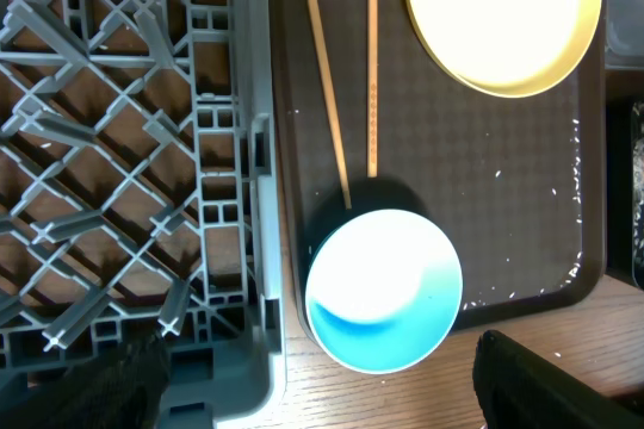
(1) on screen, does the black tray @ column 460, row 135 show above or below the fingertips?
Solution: above
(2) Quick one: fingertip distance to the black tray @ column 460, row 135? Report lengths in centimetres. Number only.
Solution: 28.6
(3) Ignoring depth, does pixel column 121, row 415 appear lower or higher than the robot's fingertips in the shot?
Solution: lower
